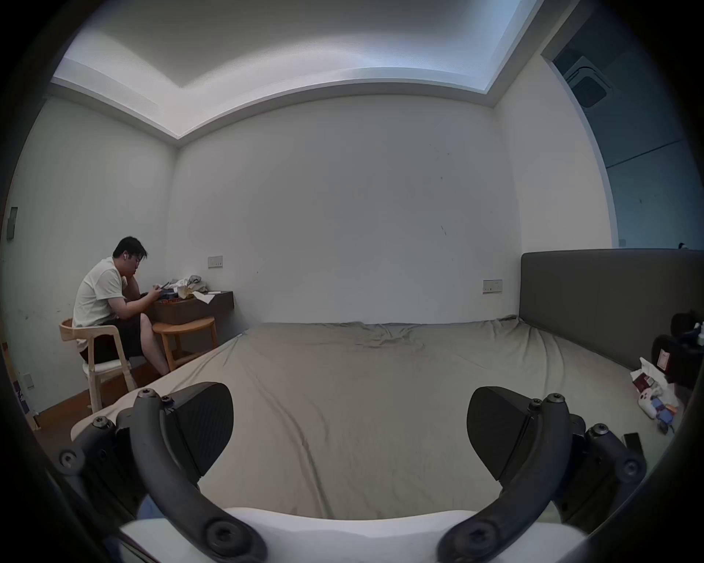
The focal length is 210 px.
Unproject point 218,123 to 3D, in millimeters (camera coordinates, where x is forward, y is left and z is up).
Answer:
(1346, 1290, 1535)

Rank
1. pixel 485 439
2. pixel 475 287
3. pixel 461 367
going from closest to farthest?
pixel 485 439 < pixel 461 367 < pixel 475 287

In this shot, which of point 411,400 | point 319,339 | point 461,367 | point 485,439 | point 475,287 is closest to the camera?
point 485,439

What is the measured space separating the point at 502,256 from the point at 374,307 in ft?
3.38

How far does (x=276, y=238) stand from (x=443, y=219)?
1190 millimetres

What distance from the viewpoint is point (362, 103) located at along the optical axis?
1.29 meters

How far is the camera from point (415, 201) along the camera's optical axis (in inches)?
52.08

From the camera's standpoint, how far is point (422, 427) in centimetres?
44.3

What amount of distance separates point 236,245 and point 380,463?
5.407 feet

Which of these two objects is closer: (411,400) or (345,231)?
(411,400)

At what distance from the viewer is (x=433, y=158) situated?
1.28 m

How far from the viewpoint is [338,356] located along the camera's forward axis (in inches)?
36.33

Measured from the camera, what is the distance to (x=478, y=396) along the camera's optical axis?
78 mm

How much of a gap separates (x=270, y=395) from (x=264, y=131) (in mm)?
1898

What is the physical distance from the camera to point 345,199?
4.484 feet

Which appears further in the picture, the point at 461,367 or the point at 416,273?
the point at 416,273

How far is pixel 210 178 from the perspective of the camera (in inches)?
57.53

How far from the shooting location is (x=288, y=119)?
4.426ft

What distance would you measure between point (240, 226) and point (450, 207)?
1.58 metres

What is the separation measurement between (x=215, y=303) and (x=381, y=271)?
1.21 meters

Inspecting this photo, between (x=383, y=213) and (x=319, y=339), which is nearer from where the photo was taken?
(x=319, y=339)

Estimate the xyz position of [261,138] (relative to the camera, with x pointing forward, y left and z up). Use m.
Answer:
(1.382, 0.761, 1.219)

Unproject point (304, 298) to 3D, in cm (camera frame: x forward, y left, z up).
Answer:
(145.4, 34.1, -11.1)
